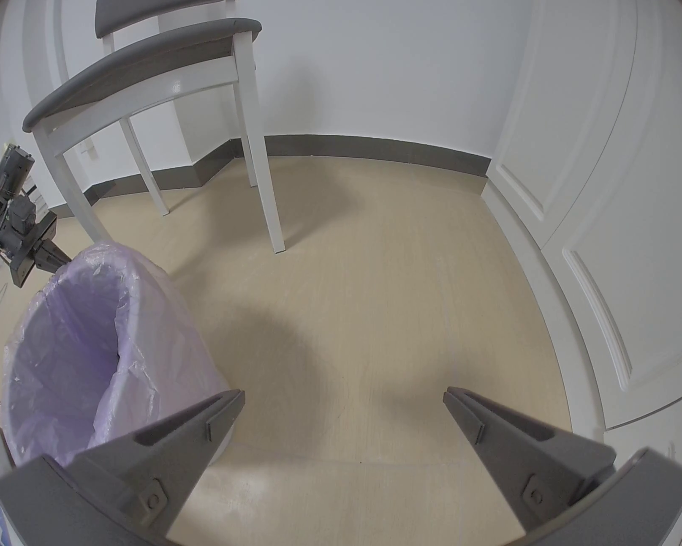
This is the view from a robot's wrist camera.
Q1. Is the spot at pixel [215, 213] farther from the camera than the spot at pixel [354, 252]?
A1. Yes

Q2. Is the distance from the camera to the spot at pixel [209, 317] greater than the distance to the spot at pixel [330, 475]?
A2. Yes

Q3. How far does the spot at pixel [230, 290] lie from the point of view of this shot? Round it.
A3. Approx. 42 cm

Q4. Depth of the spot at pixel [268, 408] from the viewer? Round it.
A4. Approx. 28 cm

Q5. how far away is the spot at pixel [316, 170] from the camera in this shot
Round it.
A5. Approx. 78 cm

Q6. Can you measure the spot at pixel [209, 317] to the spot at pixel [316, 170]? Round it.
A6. Approx. 64 cm

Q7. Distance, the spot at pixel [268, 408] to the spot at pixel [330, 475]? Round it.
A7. Approx. 13 cm

